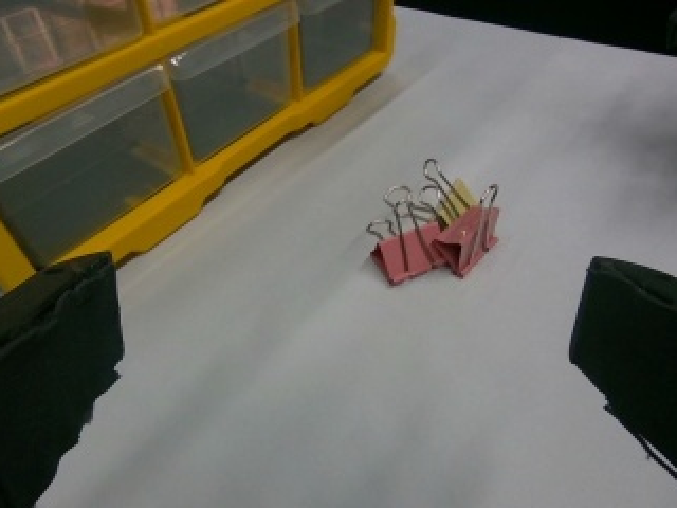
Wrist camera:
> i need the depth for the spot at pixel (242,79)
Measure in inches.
12.7 inches
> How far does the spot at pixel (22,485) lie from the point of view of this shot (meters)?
0.058 meters
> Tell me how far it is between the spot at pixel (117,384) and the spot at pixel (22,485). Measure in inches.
7.5 inches
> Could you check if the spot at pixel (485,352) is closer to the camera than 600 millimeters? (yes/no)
yes
